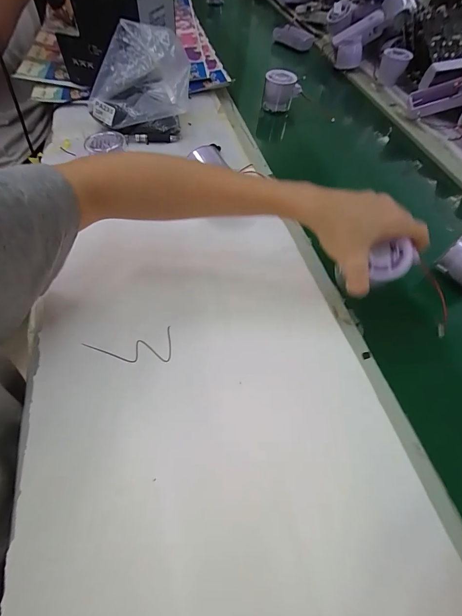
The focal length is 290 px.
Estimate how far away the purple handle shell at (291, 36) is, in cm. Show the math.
Edge pixels: (273, 29), (312, 45)
Actual span: about 11.4 cm
Span in pixels = sqrt((312 - 273)^2 + (45 - 29)^2) = 42 px
Depth = focal length * actual span / span in pixels = 290 * 11.4 / 42 = 78.7 cm
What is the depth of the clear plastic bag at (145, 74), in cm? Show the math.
Edge pixels: (121, 19), (121, 129)
Actual span: about 18.2 cm
Span in pixels = 129 - 19 = 110 px
Depth = focal length * actual span / span in pixels = 290 * 18.2 / 110 = 48.0 cm
